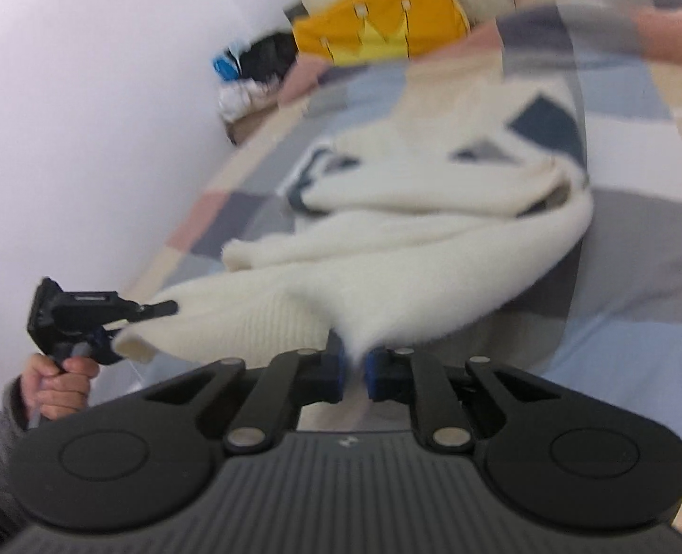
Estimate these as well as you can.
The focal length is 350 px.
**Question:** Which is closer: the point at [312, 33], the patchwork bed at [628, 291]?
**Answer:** The patchwork bed at [628, 291].

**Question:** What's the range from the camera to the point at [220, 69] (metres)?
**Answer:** 1.40 metres.

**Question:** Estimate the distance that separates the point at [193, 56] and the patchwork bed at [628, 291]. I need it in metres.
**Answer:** 1.77 metres.

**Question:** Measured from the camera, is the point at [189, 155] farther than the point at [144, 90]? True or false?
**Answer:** True.

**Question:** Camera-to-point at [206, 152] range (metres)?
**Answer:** 1.48 metres.

